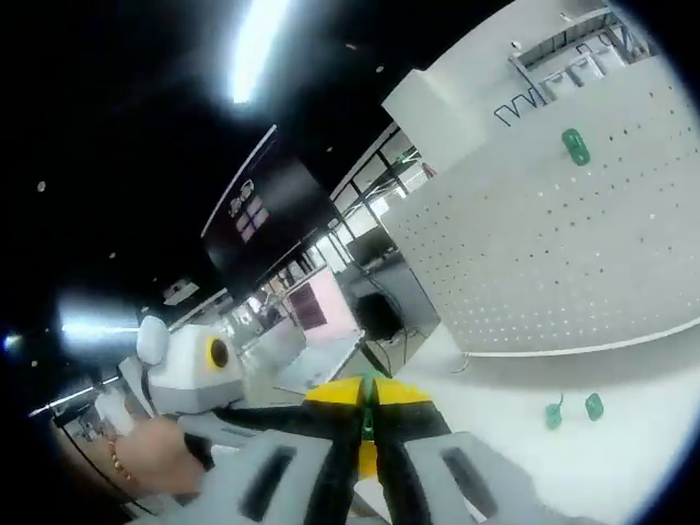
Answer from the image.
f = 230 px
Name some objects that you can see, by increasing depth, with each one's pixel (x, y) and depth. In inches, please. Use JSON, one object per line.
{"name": "black monitor", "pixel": [273, 206], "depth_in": 23.7}
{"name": "pink panel", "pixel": [341, 323], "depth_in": 28.6}
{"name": "black monitor", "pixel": [374, 244], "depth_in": 120.2}

